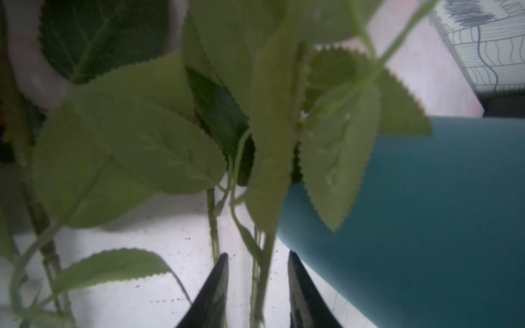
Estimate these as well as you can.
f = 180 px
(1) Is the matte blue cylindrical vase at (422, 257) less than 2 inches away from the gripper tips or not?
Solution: no
